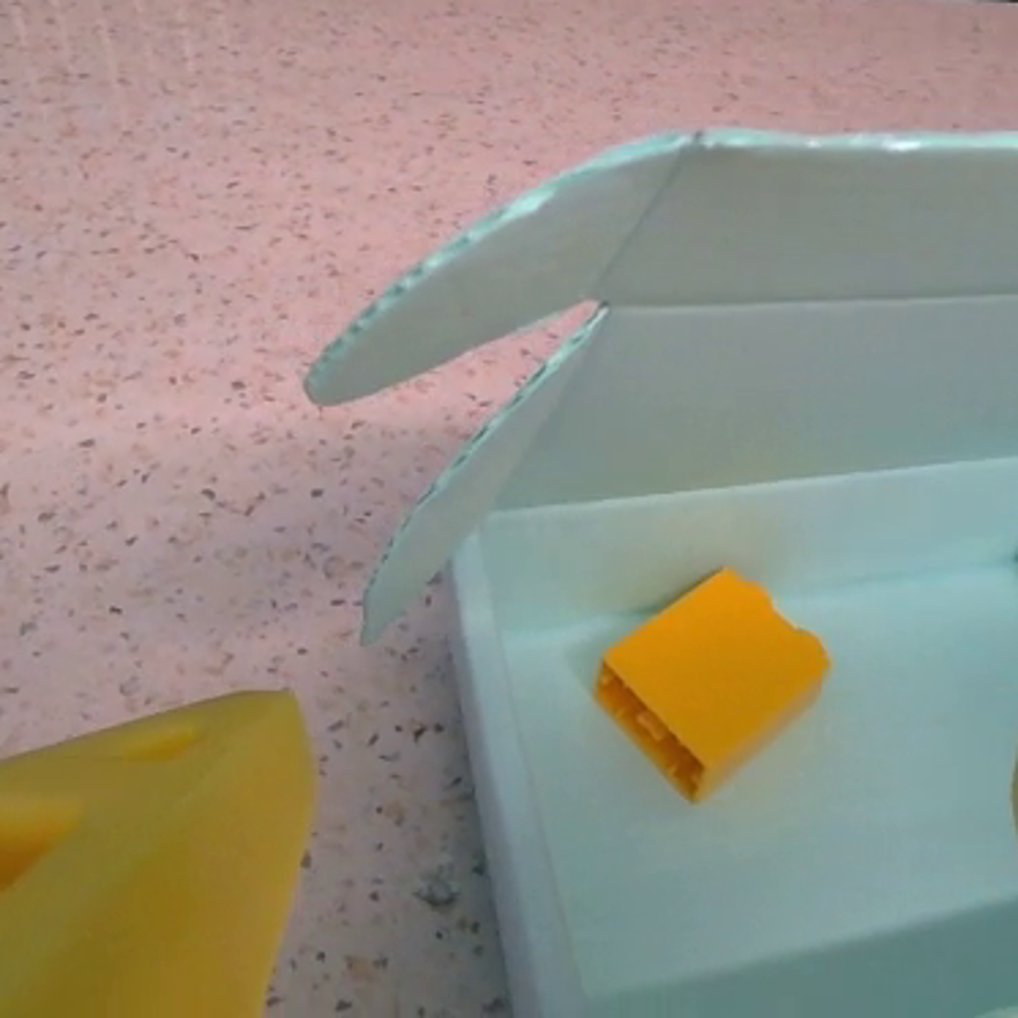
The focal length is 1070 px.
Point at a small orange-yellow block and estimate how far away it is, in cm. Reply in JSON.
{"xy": [716, 675], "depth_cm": 21.8}
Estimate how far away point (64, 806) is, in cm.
7.1
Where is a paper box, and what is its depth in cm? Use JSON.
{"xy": [978, 391], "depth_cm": 18.1}
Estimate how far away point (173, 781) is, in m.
0.073
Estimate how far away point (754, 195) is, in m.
0.098
